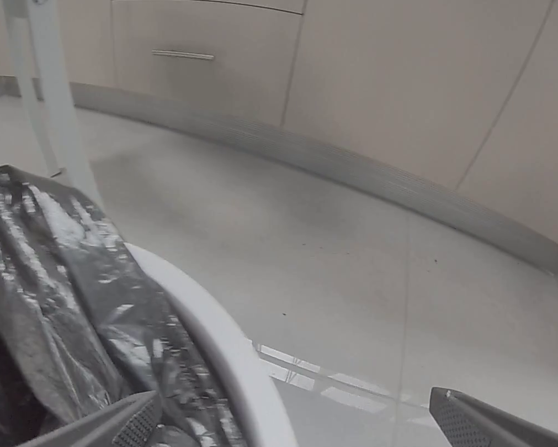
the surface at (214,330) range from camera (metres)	0.108
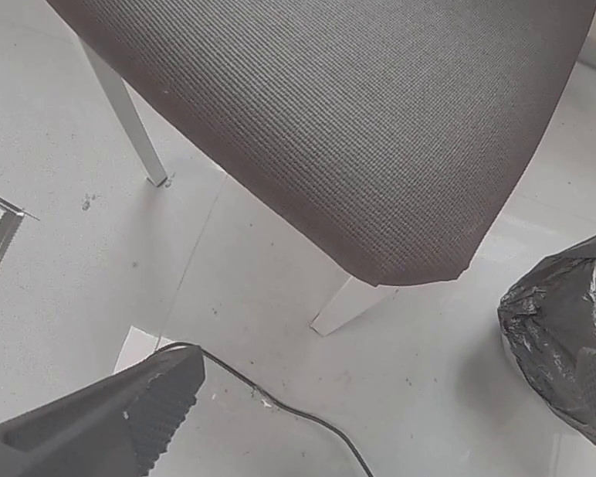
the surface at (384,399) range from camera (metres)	0.557
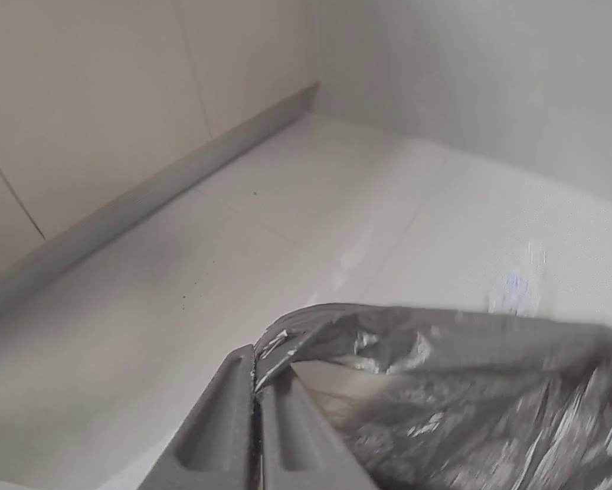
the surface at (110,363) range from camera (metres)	0.383
